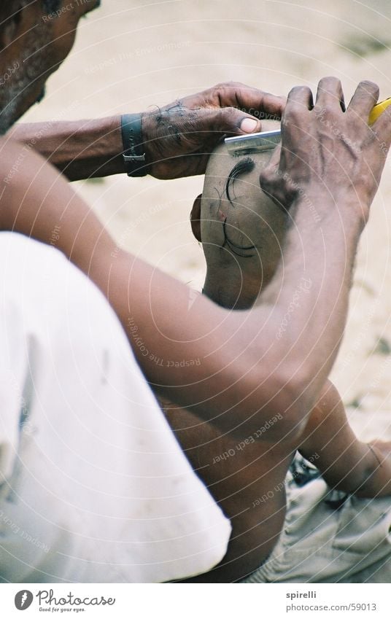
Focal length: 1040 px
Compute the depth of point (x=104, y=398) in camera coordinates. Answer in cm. 84.6 centimeters.
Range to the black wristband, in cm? 104.8 centimeters.
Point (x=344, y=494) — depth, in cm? 106.4 centimeters.
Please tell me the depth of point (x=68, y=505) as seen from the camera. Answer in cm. 85.7 centimeters.
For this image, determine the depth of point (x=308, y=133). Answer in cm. 84.0 centimeters.
